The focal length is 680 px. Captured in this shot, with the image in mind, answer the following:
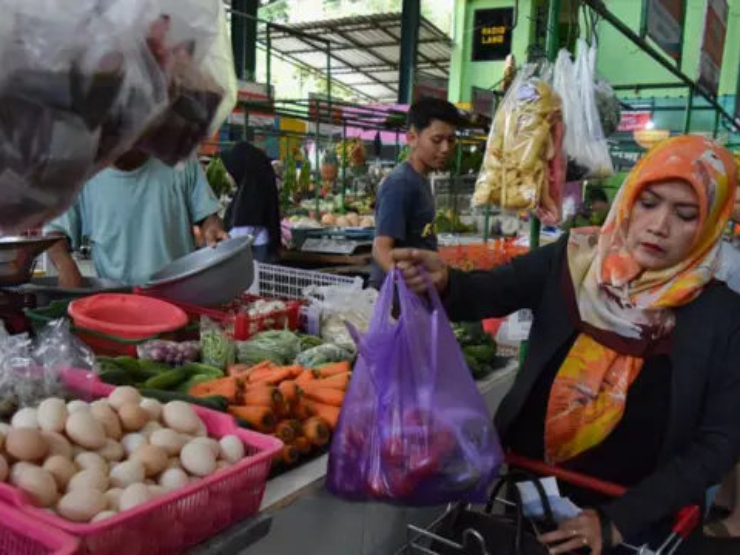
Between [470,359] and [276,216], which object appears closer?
[470,359]

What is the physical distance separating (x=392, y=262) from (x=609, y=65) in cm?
1559

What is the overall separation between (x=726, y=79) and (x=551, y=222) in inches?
553

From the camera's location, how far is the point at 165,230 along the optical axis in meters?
3.36

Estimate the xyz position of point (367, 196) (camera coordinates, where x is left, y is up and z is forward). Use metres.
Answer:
(0.04, 1.35, 11.31)

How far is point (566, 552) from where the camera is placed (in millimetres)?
1679

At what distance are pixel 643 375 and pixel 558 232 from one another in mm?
5733

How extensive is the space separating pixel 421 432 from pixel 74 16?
1216 millimetres

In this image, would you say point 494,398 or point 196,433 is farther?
point 494,398

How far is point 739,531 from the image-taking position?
3.68m

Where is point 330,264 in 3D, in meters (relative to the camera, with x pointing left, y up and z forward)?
(0.32, 0.10, 5.37)

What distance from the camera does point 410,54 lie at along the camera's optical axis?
16.6 m

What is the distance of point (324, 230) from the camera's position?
5971 mm

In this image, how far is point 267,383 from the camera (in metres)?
2.09

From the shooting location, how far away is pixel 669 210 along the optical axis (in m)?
1.81

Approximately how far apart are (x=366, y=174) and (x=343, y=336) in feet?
30.8

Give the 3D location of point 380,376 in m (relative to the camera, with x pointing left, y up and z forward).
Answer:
(-0.02, -0.24, 1.60)

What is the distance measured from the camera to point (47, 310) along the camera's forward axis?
7.66 feet

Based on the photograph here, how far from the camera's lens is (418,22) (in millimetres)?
16355

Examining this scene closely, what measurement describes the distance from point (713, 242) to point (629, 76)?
50.5 ft

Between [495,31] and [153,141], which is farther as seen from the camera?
[495,31]

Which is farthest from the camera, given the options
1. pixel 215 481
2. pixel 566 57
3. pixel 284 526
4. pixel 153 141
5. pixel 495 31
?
pixel 495 31

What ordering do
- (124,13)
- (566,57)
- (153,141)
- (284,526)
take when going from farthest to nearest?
(566,57) > (284,526) > (153,141) > (124,13)
